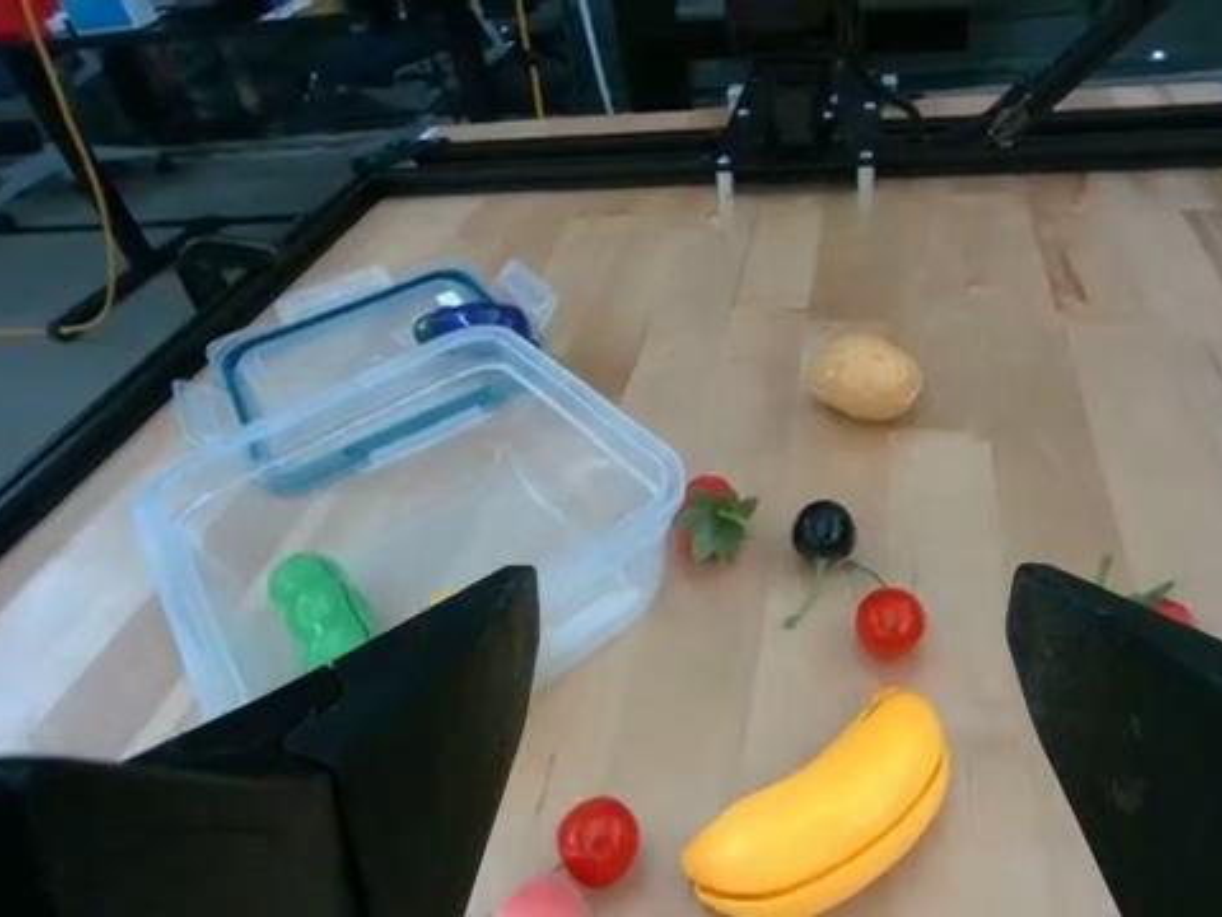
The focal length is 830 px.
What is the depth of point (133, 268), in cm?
256.3
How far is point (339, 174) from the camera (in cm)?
309.3
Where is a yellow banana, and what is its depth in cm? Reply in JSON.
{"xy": [808, 839], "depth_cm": 22.8}
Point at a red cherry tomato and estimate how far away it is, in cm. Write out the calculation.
Pixel: (599, 836)
Endpoints: (568, 871), (629, 810)
Apparent size = sqrt((629 - 568)**2 + (871 - 810)**2) = 86 px
Real size ~ 2.4 cm
Depth = focal length * real size / apparent size = 830 * 2.4 / 86 = 23.2 cm
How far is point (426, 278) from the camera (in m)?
0.557
